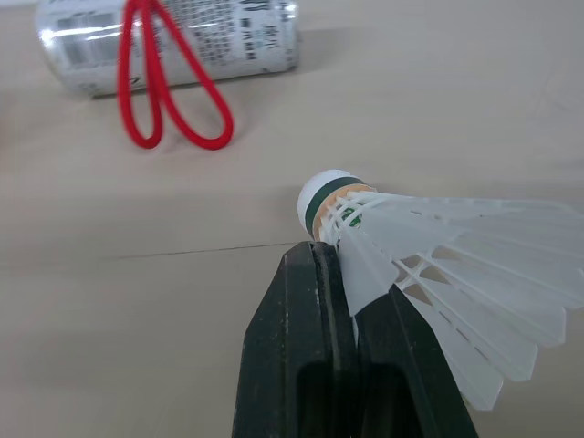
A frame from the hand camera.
What depth does the camera see the spot at pixel x=256, y=328 at? Give it in centimeters. Leave out the unit.
6
How far from the camera would you say the spot at pixel x=538, y=317 is? Give it in centimeters. Leave out the unit.
9
closer one? the spot at pixel x=403, y=310 / the spot at pixel x=292, y=30
spot at pixel x=403, y=310
Depth estimate for the spot at pixel x=367, y=222, please. Give it in centimeters. Leave out the unit.
9
Compute the depth of the spot at pixel x=217, y=234 in camera coordinates. Give it in centimeters. Leave out the unit.
13
Can you measure the spot at pixel x=538, y=317 to the spot at pixel x=367, y=222? Give it in centimeters. Leave out the unit.
5
